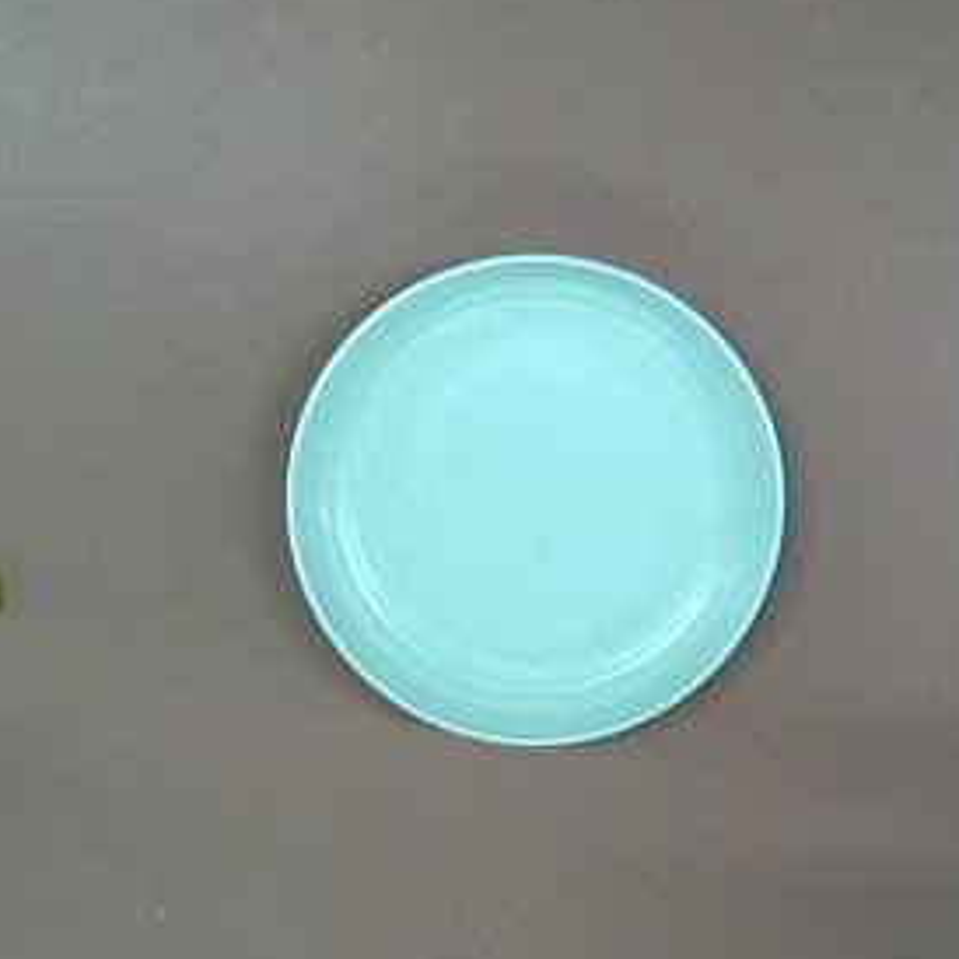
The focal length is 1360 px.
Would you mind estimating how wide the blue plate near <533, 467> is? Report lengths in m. Roughly 0.198 m.
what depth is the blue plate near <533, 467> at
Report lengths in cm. Roughly 56.2 cm.
